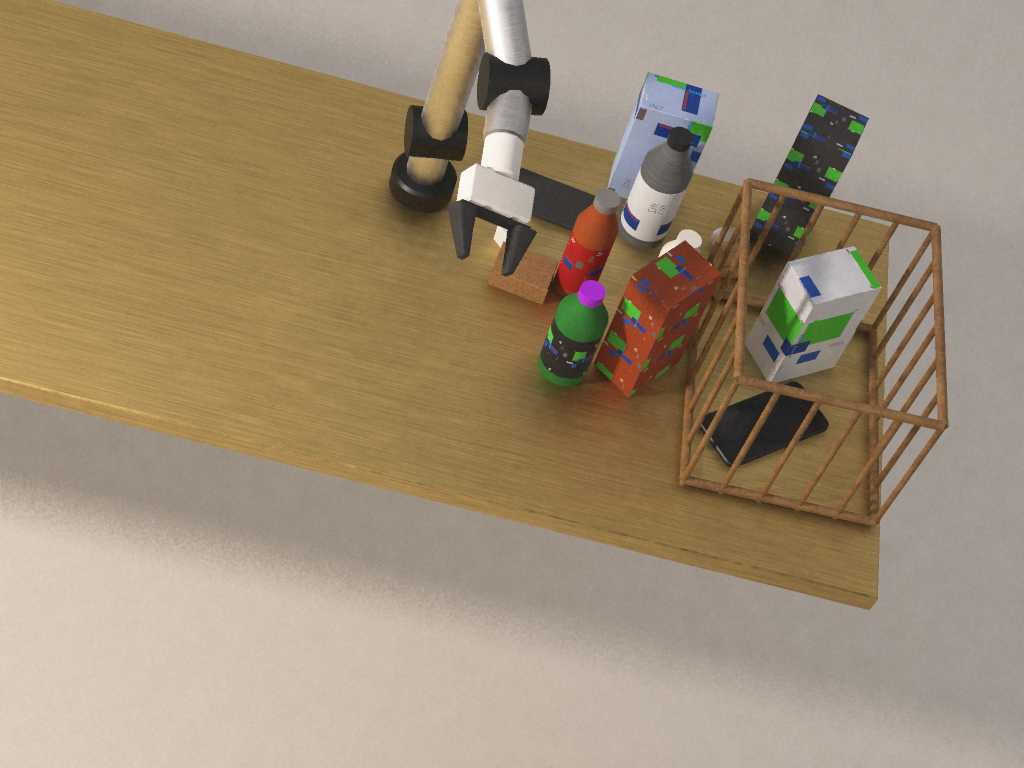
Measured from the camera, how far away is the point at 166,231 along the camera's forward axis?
2.268 m

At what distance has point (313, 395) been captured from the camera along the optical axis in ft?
7.138

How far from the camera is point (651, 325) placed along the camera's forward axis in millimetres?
2175

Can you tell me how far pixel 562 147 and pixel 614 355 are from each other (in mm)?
374

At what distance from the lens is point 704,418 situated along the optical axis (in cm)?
227.3

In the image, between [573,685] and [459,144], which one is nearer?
[459,144]

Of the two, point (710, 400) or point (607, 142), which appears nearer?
point (710, 400)

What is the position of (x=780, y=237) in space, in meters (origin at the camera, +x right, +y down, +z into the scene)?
(0.351, -0.191, 2.457)

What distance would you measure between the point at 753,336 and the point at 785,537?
10.89 inches

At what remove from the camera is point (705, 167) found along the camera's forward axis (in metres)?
3.703

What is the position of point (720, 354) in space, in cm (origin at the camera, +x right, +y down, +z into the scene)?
(24.1, -3.4, 217.4)

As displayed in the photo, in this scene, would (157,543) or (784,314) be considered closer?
(784,314)

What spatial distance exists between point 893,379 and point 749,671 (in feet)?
2.365

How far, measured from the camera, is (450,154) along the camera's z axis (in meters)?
2.303

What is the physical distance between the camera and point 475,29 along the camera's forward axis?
210.1 cm

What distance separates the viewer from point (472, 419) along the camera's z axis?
220.6 centimetres

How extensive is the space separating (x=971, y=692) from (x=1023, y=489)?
1.496 feet
